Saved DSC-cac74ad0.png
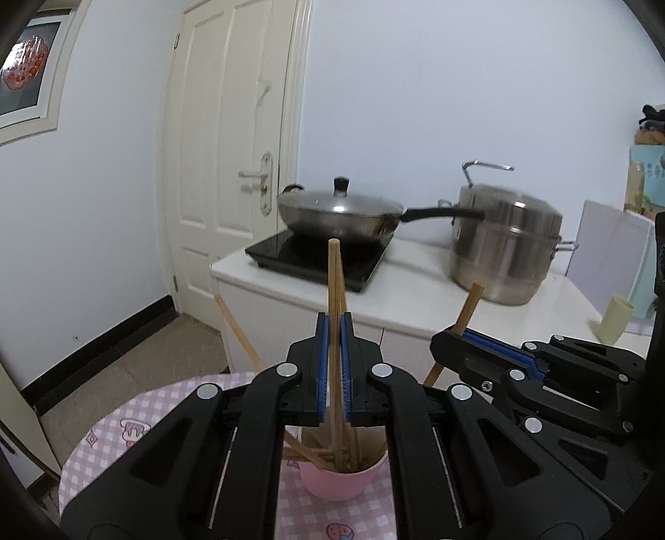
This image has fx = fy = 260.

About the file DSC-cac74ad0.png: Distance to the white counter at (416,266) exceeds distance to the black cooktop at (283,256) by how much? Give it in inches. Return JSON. {"answer_in": 4.3}
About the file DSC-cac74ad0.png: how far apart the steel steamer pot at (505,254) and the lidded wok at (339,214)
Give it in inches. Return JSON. {"answer_in": 13.8}
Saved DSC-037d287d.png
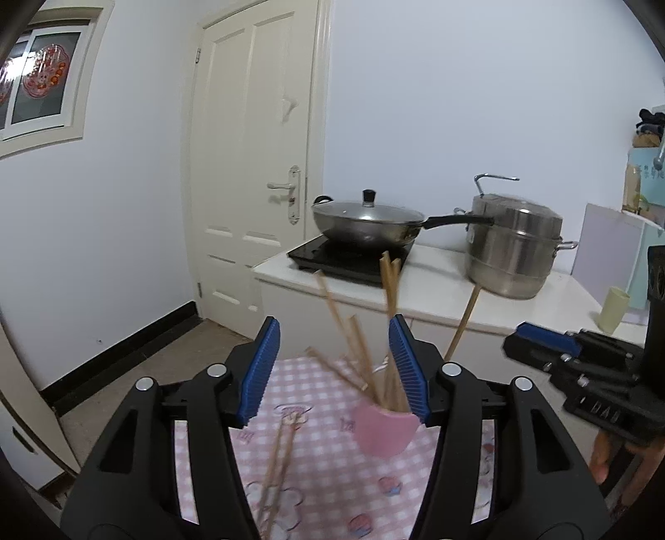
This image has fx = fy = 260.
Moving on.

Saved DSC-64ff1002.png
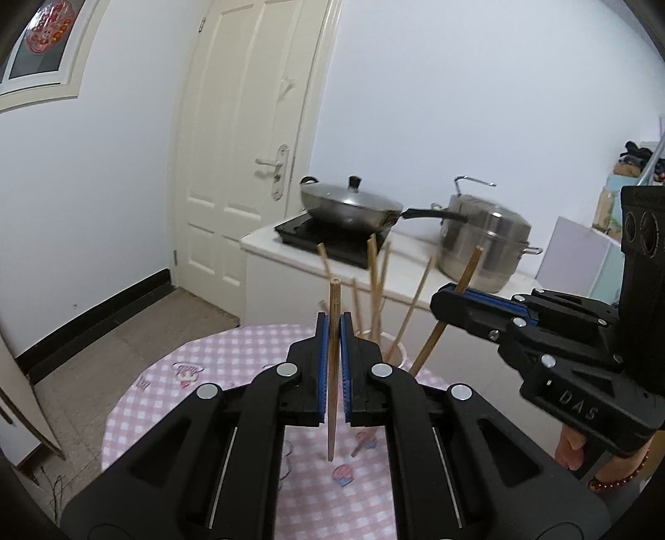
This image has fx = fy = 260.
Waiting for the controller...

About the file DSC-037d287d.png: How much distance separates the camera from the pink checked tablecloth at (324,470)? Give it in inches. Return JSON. {"answer_in": 9.1}
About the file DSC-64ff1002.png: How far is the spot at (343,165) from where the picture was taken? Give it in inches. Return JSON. {"answer_in": 38.9}
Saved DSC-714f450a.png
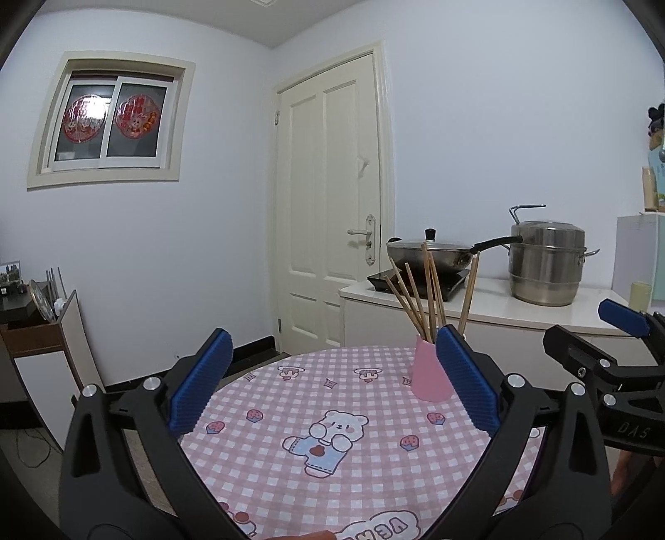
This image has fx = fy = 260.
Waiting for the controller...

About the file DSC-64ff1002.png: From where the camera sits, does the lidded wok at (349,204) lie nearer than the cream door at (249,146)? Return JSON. {"answer": true}
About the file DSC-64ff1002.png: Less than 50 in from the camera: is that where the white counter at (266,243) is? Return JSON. {"answer": true}
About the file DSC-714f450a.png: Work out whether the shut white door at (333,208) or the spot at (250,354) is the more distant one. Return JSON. {"answer": "spot at (250,354)"}
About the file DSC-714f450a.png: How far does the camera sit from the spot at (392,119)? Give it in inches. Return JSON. {"answer_in": 44.8}
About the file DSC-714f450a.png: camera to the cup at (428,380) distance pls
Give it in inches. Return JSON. {"answer_in": 13.8}
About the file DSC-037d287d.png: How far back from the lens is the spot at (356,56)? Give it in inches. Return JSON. {"answer_in": 31.0}
